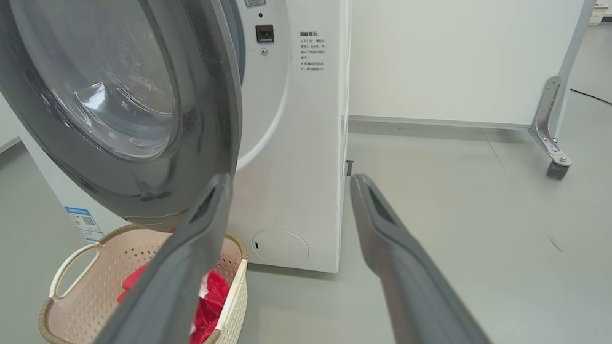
the depth at the caster at [556, 168] in mm? Answer in a sentence.

It's about 829 mm away.

How far from the surface at [520, 311] is the caster at [556, 168] in mm? Answer in a sentence.

My estimate is 463 mm.

What depth does the camera see the surface at [506, 242] at in mm? Answer in a sentence.

The depth is 681 mm.

How do the surface at [520, 311] and the surface at [478, 16] compare, which is closer to the camera? Answer in a sentence.

The surface at [520, 311] is nearer the lens.

Could you figure out which of the surface at [438, 38] and the surface at [71, 300] is farther away? Tell me briefly.

Looks like the surface at [438, 38].

How much distance separates the camera from the surface at [255, 181] in mm? Tell me briefly.

464 mm from the camera.

